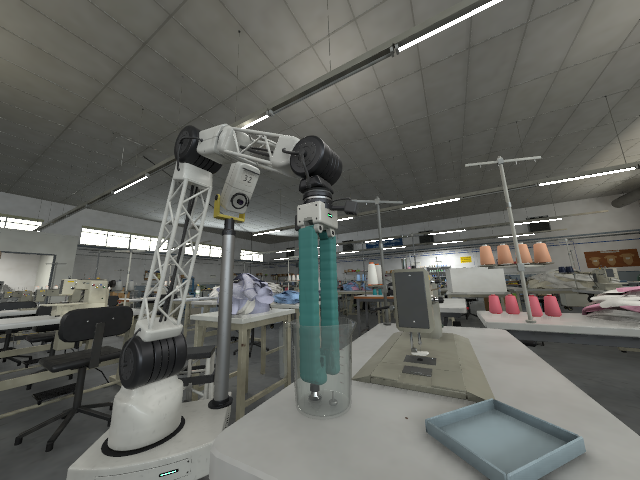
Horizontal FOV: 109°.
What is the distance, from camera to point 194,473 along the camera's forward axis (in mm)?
628

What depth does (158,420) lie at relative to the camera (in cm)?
67.5

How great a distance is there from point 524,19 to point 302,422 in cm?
568.1

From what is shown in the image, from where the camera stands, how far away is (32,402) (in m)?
2.06

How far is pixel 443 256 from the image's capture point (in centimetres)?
1430.5

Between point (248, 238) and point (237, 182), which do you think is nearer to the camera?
point (237, 182)

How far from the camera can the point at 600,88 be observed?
4.75 metres

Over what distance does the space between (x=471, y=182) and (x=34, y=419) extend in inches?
462.12

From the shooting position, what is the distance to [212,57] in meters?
3.88

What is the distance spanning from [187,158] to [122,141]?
7479 mm

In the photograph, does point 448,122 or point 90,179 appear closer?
point 448,122

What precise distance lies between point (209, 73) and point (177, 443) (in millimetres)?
5300

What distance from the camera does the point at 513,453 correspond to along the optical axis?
0.928 ft

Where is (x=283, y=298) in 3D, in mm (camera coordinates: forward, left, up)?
(2619, 418, -671)

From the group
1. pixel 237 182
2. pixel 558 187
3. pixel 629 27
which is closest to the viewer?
pixel 237 182

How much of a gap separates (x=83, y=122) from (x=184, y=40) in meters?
3.77

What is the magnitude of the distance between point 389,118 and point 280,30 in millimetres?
3006

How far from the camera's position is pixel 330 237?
49.8cm

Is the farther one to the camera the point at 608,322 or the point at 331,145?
the point at 331,145

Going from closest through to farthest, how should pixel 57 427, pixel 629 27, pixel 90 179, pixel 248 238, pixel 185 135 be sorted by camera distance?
pixel 185 135 → pixel 57 427 → pixel 629 27 → pixel 90 179 → pixel 248 238

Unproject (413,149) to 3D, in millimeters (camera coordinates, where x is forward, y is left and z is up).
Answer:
(6766, -2769, 2680)

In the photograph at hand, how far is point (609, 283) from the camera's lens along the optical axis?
129.04 inches

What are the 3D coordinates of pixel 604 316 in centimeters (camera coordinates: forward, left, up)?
(112.3, -139.8, -37.6)
